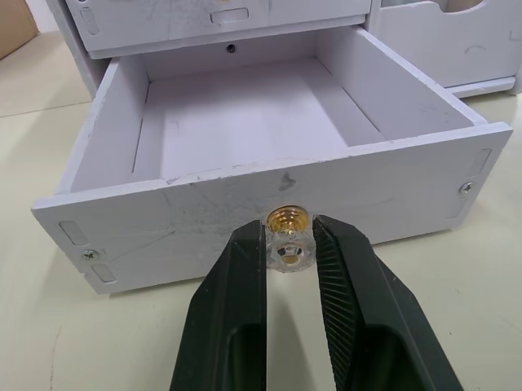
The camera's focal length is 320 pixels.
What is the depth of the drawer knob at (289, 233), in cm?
10.5
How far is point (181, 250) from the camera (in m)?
0.110
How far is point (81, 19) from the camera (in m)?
0.155
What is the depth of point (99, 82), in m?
0.179
